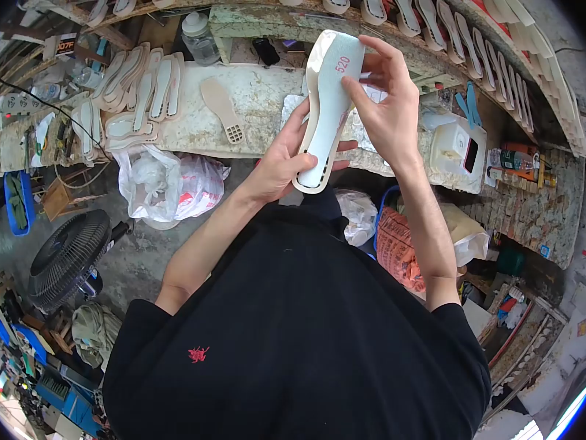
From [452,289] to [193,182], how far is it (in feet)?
3.21

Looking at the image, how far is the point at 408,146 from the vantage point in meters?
0.23

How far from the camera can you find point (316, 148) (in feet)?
0.97

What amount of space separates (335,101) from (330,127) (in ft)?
0.12

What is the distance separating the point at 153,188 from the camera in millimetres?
710

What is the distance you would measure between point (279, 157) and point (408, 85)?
0.18 meters

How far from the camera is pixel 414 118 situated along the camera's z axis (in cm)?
20.9

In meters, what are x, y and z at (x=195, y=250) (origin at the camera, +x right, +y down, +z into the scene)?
(-0.158, 0.048, 0.339)

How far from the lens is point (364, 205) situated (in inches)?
55.65

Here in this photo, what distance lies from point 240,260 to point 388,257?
1225 mm

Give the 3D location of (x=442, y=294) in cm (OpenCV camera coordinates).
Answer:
(24.8, 12.1, 30.0)

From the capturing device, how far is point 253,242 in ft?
1.10

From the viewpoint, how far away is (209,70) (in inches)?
22.33

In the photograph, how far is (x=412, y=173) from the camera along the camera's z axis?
0.24 metres

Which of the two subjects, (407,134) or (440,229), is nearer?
(407,134)

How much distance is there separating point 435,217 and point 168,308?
1.363 feet

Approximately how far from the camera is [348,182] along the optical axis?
1471mm

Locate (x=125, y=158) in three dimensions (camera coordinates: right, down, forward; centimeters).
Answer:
(-58.7, -22.0, 61.3)

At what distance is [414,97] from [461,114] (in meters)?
0.91
